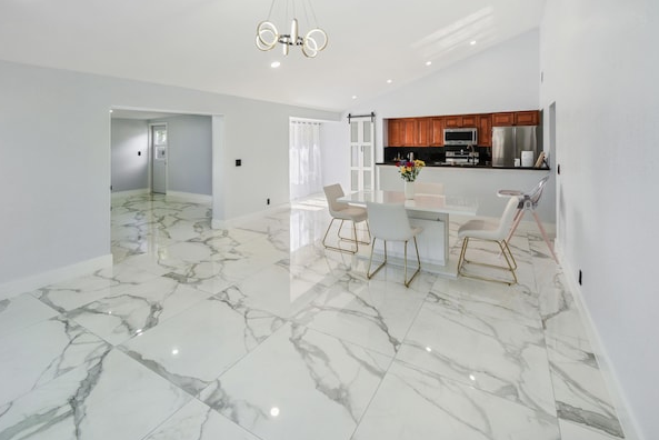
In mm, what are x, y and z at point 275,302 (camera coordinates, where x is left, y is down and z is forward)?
(497, 751, 3119)

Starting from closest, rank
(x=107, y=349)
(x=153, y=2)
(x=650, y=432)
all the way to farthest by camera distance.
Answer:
(x=650, y=432)
(x=107, y=349)
(x=153, y=2)

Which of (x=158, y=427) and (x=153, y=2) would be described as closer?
(x=158, y=427)

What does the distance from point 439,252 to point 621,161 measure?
2.21 metres

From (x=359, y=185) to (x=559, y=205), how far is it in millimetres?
5268

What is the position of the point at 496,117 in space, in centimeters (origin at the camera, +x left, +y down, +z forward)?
(-341, -211, 705)

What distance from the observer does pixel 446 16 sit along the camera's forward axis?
15.6 feet

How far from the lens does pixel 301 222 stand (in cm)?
633

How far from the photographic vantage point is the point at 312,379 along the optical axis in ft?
6.86

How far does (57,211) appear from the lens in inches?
138

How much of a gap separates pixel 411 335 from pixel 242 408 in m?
1.32

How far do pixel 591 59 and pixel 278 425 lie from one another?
10.4 ft

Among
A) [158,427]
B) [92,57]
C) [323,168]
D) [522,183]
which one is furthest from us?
[323,168]

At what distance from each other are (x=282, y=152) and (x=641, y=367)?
20.9ft

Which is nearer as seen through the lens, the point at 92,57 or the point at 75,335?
the point at 75,335

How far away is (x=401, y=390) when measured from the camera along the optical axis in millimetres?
2002

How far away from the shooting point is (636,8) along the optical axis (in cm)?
165

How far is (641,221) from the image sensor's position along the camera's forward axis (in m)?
1.59

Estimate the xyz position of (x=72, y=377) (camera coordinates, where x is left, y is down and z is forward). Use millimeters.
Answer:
(1587, 971, 2104)

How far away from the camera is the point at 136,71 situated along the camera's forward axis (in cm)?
391

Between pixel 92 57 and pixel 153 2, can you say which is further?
pixel 92 57

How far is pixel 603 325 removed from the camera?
7.24 feet

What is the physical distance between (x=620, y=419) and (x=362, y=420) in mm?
1297
